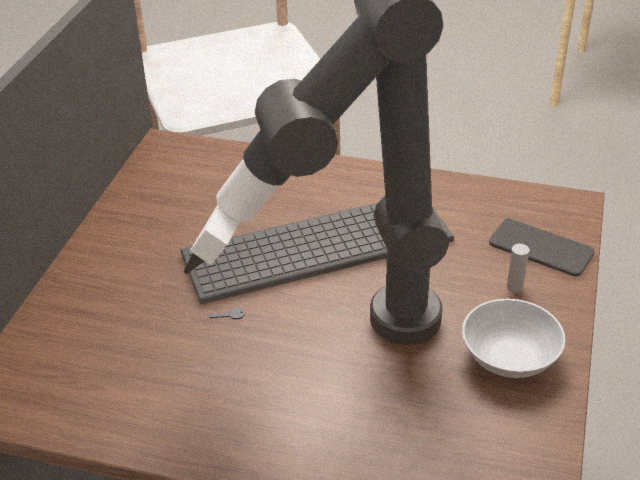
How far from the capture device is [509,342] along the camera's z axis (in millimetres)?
1438

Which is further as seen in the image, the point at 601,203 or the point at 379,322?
the point at 601,203

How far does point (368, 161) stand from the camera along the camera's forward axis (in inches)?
71.07

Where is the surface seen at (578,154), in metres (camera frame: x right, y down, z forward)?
(0.769, -0.254, 2.897)

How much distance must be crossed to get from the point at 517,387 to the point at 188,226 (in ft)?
2.055

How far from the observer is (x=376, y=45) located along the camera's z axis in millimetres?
1119

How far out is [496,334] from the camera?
4.745 feet

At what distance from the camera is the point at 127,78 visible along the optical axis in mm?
1768

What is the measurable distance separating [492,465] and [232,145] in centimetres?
84.6

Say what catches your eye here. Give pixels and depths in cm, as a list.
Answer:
- cylinder [517, 268]: 149.4 cm
- bowl [513, 337]: 144.4 cm

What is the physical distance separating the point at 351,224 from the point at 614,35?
85.99 inches

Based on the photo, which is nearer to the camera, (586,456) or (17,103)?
(17,103)

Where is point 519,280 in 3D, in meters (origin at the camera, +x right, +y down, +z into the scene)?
(0.309, 0.063, 1.509)

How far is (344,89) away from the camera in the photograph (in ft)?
3.709

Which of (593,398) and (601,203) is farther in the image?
(593,398)

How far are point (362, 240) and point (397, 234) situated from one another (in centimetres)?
28.7

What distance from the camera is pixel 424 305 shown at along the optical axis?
4.703 ft

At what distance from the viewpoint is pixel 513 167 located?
9.357ft
